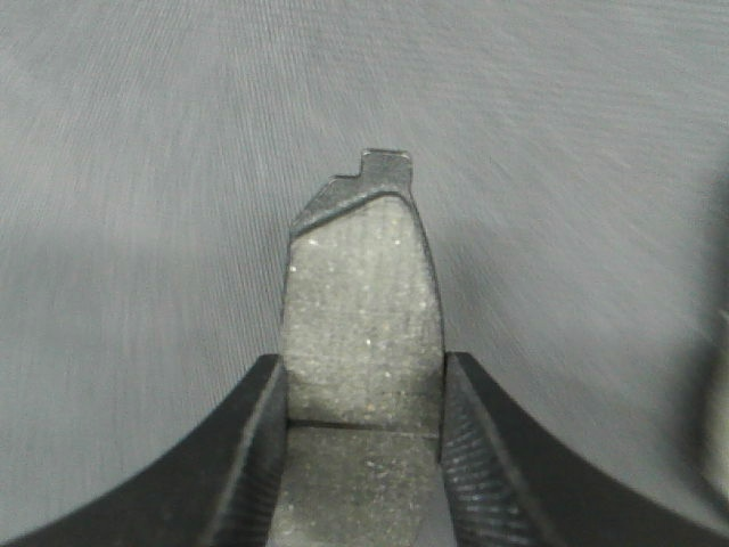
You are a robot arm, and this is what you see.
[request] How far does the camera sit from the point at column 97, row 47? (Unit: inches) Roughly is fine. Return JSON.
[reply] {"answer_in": 7}
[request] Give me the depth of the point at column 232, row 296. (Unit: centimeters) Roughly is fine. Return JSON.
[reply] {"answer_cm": 18}
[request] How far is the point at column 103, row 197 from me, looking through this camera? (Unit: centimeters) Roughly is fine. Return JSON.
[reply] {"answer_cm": 19}
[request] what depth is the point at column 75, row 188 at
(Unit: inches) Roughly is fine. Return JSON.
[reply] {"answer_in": 7}
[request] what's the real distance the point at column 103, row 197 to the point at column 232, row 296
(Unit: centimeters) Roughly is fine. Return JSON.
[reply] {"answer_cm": 5}
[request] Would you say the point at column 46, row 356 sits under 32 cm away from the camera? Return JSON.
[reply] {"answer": true}
